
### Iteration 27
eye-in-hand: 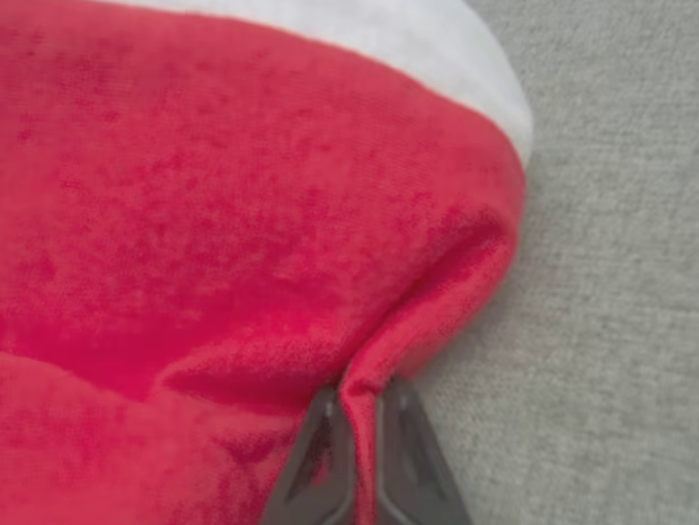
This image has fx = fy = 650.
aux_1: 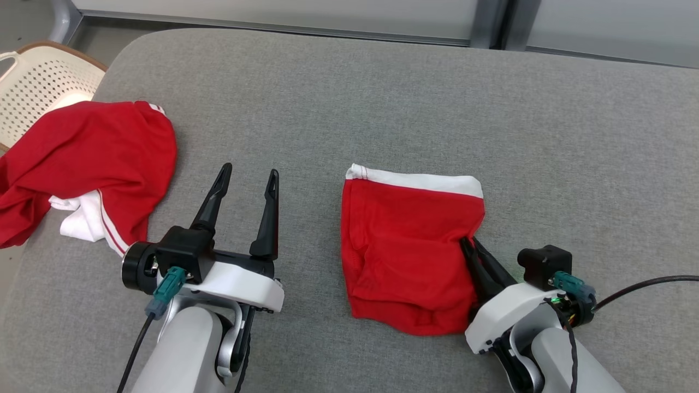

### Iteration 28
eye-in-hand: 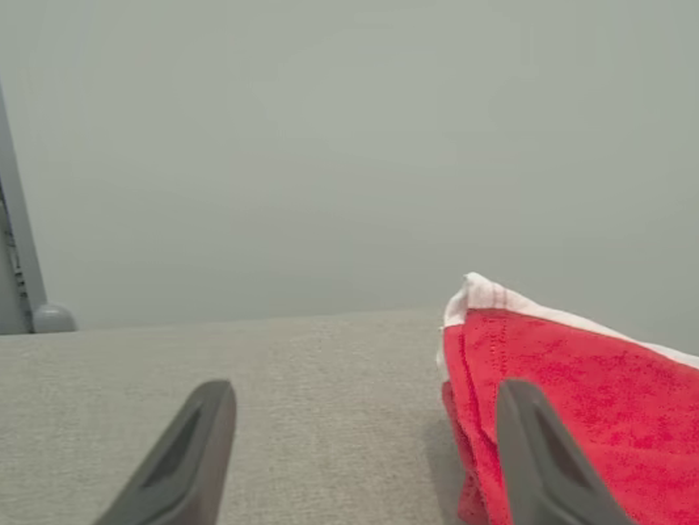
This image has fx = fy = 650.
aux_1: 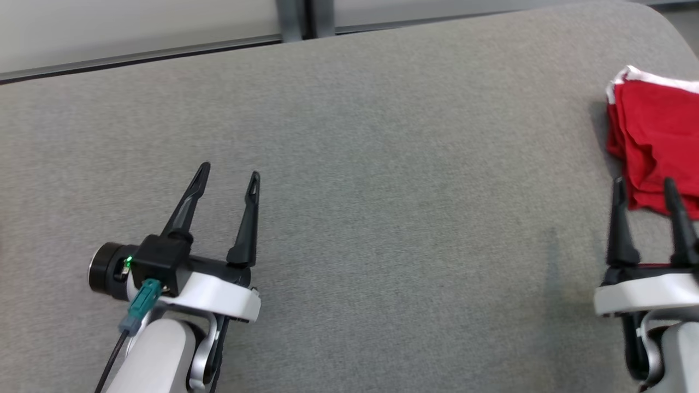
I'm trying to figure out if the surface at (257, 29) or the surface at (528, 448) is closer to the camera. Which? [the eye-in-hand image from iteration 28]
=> Between the surface at (257, 29) and the surface at (528, 448), the one that comes first in depth is the surface at (528, 448).
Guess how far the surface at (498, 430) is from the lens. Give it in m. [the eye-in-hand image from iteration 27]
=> The surface at (498, 430) sits 0.094 m from the camera.
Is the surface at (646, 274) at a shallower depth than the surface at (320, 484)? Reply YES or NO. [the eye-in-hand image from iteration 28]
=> NO
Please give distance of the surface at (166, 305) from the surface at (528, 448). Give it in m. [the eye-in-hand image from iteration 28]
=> The straight-line distance between the surface at (166, 305) and the surface at (528, 448) is 0.673 m.
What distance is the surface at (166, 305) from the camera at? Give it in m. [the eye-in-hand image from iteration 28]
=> Measured from the camera, the surface at (166, 305) is 0.722 m away.
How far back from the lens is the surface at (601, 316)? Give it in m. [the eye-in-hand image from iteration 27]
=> By my estimate, the surface at (601, 316) is 0.102 m from the camera.
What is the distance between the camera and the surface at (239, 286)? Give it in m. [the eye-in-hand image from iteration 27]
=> From the lens, the surface at (239, 286) is about 0.098 m away.
